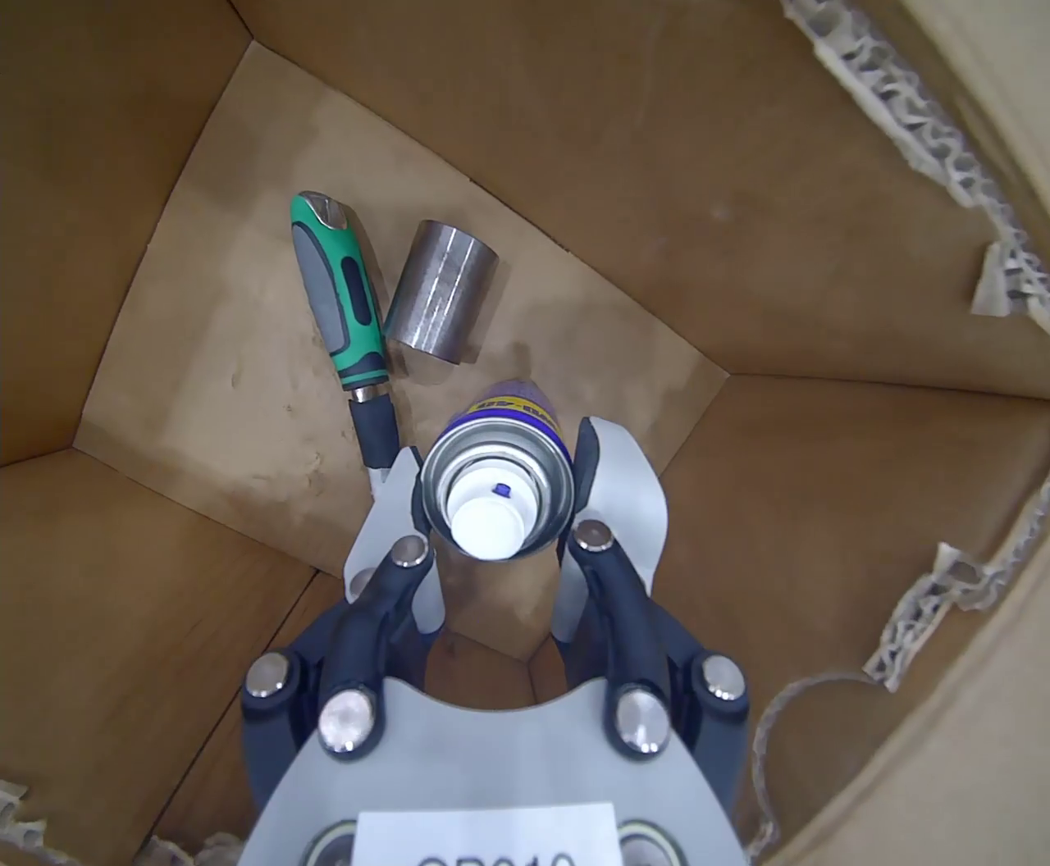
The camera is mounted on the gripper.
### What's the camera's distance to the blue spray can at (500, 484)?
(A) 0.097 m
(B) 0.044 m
A

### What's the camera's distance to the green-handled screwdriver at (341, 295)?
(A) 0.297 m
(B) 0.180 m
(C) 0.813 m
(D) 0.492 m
B

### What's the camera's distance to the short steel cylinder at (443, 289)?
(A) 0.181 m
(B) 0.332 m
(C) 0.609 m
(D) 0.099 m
A

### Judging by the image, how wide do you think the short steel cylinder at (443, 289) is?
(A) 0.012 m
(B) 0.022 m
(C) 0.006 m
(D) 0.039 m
D

